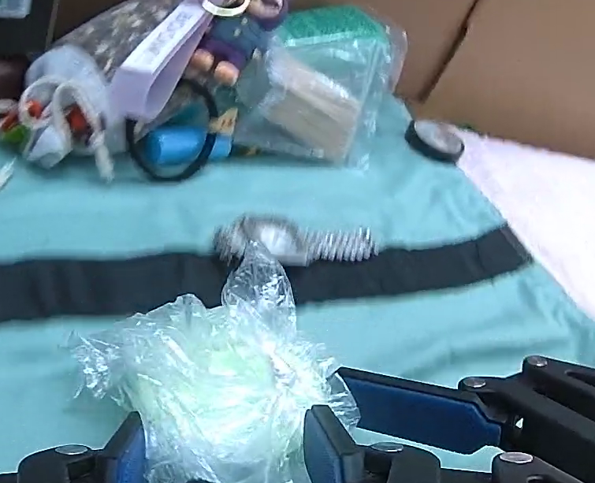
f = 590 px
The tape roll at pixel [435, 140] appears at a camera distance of 15.3 inches.
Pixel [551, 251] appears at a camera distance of 14.7 inches.
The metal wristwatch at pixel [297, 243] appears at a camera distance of 10.3 inches.
